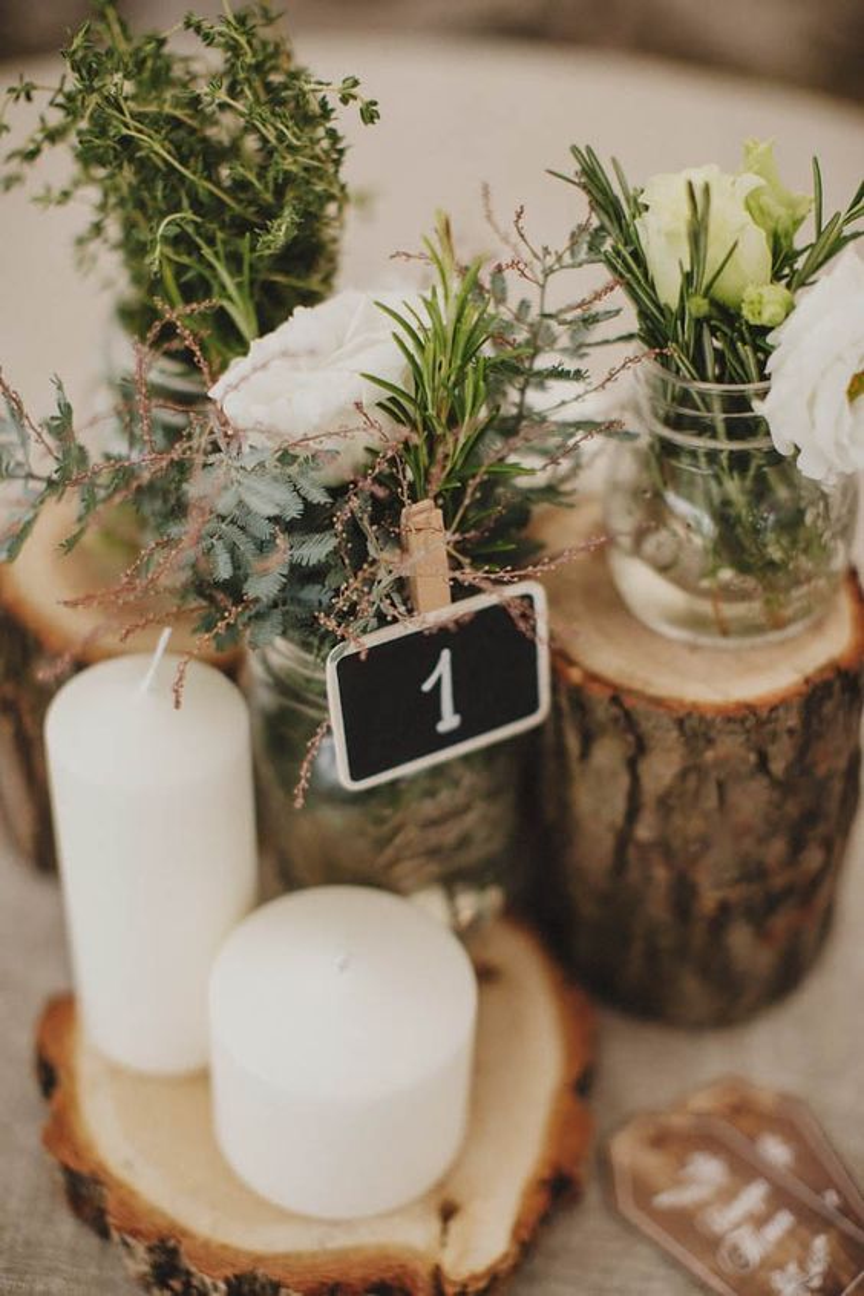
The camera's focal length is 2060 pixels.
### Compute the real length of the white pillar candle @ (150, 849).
131 mm

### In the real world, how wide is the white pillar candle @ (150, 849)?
63 mm

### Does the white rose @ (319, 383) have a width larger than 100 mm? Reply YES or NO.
NO

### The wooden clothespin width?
12 mm

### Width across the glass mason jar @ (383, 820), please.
78 mm

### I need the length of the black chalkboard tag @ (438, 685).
75 mm

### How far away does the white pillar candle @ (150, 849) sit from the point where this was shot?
652 mm

